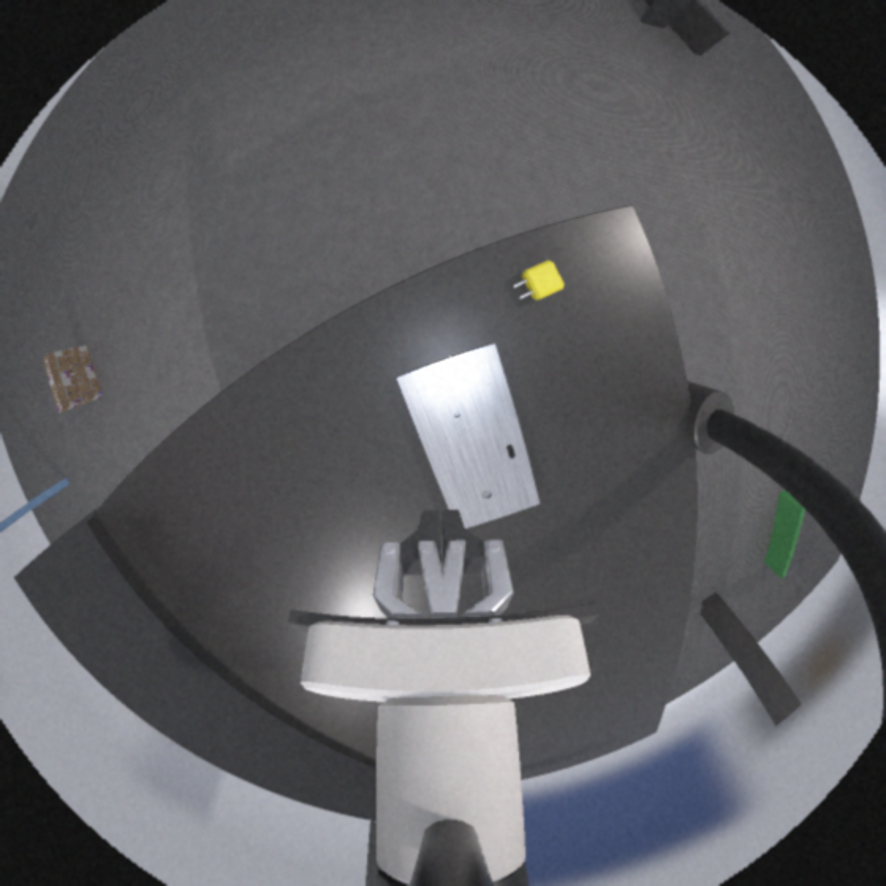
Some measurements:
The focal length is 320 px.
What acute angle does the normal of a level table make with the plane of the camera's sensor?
70 deg.
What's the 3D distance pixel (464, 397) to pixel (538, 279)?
141 mm.
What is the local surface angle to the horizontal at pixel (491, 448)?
0 deg.
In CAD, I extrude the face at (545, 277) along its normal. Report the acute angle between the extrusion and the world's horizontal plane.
90 deg.
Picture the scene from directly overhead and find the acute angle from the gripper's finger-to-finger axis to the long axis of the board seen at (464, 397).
72 deg.
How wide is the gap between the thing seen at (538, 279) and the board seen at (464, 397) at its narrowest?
53 mm.
